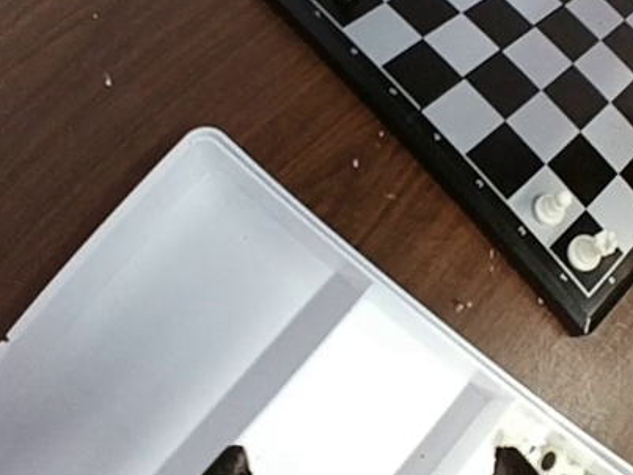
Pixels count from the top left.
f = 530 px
- the surface at (96, 376) depth from viewpoint: 0.240 meters
- range to the surface at (256, 46): 0.288 meters
- the surface at (305, 395) distance from the surface at (384, 73): 0.166 meters
- real distance the surface at (484, 463) to the surface at (357, 467): 0.061 meters
- the surface at (237, 84) observed depth: 0.282 meters
- depth at the surface at (484, 463): 0.229 meters
- true distance the surface at (256, 46) to the surface at (237, 84): 0.027 meters
